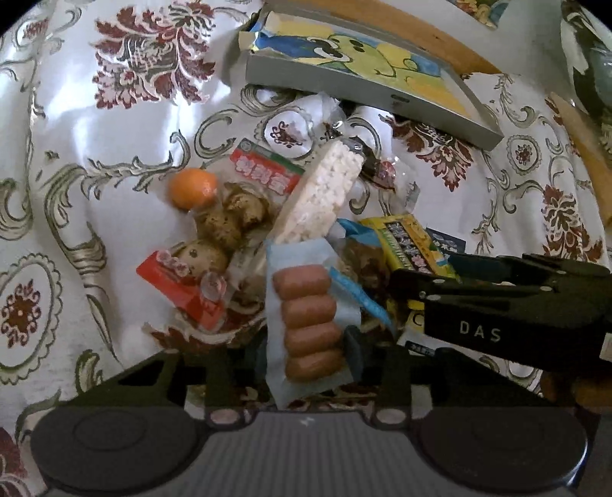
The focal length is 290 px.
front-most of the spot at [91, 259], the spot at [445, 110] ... The spot at [91, 259].
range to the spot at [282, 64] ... 22.7 cm.
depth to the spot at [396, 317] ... 18.0 cm.
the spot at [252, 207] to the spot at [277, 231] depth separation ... 2.8 cm.
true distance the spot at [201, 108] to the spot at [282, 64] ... 9.1 cm.
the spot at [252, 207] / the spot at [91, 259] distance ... 11.4 cm.
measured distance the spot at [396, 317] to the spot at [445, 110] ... 25.7 cm.
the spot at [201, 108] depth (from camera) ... 23.9 cm.
